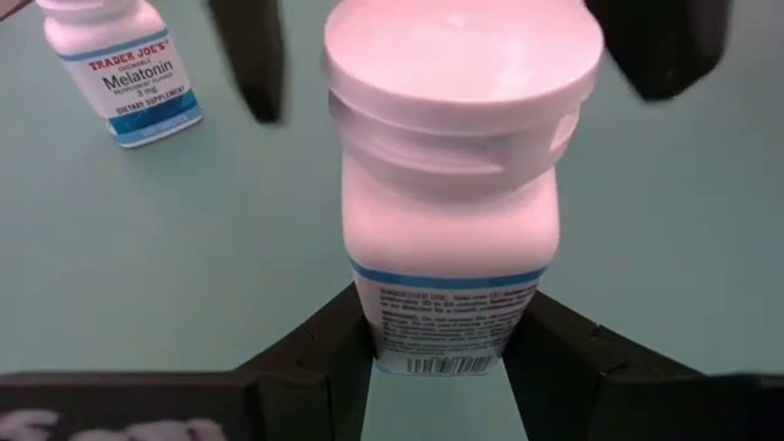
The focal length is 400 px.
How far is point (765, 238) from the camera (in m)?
0.190
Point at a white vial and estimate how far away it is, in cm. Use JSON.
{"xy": [461, 75], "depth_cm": 4.9}
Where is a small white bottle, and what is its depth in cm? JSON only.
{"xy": [107, 34], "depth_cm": 18.1}
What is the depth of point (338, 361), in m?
0.064
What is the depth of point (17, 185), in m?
0.199
